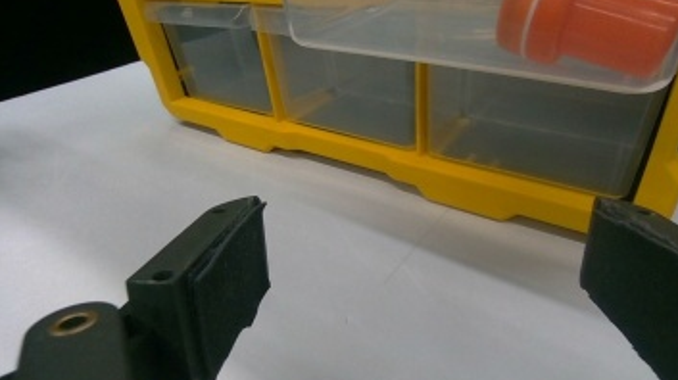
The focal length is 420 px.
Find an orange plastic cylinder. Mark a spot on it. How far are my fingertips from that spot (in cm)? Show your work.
Where the fingertips would meet: pixel (423, 233), depth: about 11.2 cm
Orange plastic cylinder: pixel (602, 22), depth: about 9.4 cm
Forward = object depth - fingertip depth = 9.4 - 11.2 = -1.8 cm
Right of the fingertips: about 3.9 cm
Down from the fingertips: about -4.9 cm
Straight-line distance = sqrt(forward^2 + right^2 + down^2) = sqrt((-1.8)^2 + 3.9^2 + (-4.9)^2) = 6.5 cm
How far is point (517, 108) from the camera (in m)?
0.213
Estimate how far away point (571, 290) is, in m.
0.198
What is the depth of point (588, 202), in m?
0.212
